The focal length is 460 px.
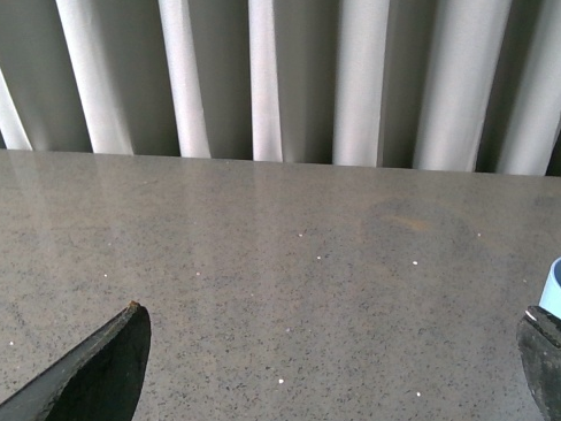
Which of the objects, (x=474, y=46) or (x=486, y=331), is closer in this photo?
(x=486, y=331)

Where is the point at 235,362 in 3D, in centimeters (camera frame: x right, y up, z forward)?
(-3.9, -13.1, 39.1)

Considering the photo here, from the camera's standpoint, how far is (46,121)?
765 mm

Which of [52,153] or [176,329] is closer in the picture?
[176,329]

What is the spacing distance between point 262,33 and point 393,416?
0.491m

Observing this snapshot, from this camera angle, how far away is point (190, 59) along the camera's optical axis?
0.654 m

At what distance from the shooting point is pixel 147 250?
539mm

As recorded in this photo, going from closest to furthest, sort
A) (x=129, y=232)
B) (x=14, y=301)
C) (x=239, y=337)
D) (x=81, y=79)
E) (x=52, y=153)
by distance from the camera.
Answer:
(x=239, y=337)
(x=14, y=301)
(x=129, y=232)
(x=81, y=79)
(x=52, y=153)

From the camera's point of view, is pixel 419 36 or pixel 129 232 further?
pixel 419 36

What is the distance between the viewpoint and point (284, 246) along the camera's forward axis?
0.546 m

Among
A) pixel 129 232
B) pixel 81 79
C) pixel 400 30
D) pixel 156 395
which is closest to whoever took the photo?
pixel 156 395

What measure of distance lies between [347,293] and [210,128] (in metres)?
0.375

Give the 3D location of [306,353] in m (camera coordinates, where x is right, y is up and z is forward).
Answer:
(0.023, -0.126, 0.400)

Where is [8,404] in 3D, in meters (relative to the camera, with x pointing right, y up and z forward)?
(-0.041, -0.029, 0.069)

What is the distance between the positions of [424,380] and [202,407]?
0.598 feet

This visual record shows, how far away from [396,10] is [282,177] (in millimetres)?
281

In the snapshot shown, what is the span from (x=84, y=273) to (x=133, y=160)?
12.21 inches

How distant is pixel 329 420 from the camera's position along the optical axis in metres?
0.343

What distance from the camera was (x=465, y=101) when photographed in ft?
2.133

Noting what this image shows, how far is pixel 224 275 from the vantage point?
0.497 m

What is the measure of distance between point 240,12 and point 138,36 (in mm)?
157

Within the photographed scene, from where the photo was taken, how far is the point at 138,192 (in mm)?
670

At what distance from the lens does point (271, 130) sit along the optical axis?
27.87 inches
